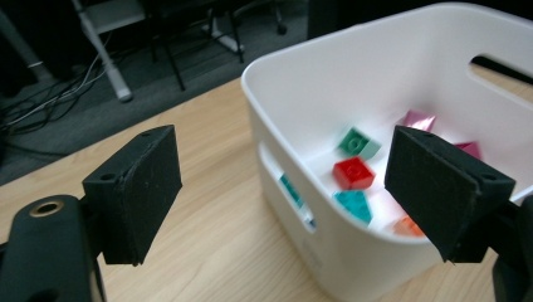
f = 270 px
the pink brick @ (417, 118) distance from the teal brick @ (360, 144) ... 3 inches
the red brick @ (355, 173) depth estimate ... 11 inches
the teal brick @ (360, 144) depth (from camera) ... 12 inches
